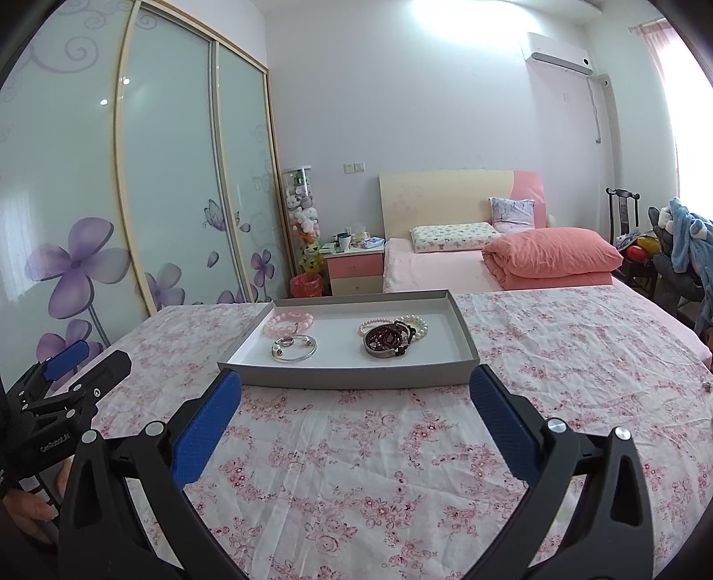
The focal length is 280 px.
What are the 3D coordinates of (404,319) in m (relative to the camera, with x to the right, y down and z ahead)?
(0.079, 0.049, 0.442)

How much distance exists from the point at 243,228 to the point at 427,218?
1.435 meters

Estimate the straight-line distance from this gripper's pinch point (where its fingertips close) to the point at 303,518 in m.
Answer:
0.153

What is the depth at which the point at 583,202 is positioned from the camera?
1.941 m

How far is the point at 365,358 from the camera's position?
36.2 cm

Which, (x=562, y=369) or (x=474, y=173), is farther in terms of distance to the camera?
(x=474, y=173)

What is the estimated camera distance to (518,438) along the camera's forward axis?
0.064 metres

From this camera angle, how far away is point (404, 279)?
146.6cm

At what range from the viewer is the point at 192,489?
0.174 m

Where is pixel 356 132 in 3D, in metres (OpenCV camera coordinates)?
(0.005, -1.330, 2.069)

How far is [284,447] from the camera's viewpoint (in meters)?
0.233

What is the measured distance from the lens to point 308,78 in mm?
1908

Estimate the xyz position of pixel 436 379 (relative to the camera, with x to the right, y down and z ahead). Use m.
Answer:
(0.089, 0.100, 0.285)

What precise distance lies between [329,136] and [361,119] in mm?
313

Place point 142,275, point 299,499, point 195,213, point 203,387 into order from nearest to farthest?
1. point 299,499
2. point 203,387
3. point 142,275
4. point 195,213

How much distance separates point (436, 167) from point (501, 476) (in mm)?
2331

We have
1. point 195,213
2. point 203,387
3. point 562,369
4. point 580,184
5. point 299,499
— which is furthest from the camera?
point 580,184

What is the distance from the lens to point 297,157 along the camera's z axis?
220.3 cm

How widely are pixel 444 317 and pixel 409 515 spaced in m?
0.326

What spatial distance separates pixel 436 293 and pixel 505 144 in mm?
2260

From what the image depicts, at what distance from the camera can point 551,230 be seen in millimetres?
1155

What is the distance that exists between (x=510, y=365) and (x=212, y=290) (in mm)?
1510

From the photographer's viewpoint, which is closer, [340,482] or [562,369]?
[340,482]

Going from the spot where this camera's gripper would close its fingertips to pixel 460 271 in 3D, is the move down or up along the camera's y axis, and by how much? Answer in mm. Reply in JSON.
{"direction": "up", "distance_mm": 135}

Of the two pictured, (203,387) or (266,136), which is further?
(266,136)

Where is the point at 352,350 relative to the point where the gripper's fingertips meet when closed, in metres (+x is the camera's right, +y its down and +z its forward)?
(-0.007, 0.050, 0.256)

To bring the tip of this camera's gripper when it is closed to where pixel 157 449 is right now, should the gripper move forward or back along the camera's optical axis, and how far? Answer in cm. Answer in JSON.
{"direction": "back", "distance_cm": 7.8}
